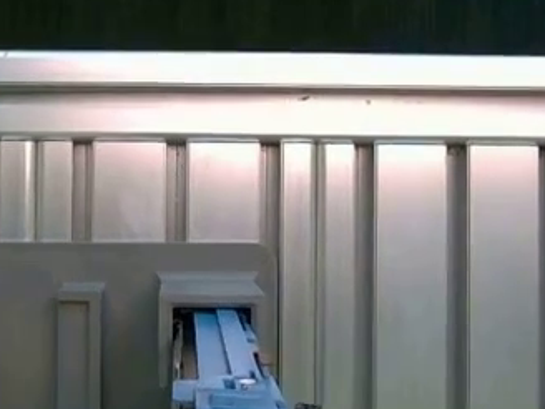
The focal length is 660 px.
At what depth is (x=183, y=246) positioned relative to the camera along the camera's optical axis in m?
0.27

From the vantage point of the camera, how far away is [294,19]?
3.588ft

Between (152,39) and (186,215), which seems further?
(152,39)

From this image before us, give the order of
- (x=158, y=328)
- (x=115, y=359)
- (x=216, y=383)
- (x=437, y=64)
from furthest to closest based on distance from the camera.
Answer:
(x=437, y=64), (x=115, y=359), (x=158, y=328), (x=216, y=383)

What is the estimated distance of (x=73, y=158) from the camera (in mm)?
269

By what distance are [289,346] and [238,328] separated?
0.246 ft

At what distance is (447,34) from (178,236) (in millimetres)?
972

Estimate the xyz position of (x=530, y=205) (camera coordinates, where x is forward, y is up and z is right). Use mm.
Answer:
(295, 0, 109)

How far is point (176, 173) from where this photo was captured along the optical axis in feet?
0.91

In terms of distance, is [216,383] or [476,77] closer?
[216,383]

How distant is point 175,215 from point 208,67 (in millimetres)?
64

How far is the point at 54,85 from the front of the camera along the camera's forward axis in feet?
0.87

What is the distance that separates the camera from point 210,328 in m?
0.22

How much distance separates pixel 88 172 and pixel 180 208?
0.136 ft

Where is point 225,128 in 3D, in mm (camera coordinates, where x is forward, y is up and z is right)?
(277, 32, -20)

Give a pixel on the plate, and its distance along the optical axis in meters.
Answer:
[19,298], 0.257 meters

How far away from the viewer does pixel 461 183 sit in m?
0.29

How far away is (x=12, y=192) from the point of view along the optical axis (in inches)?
10.41
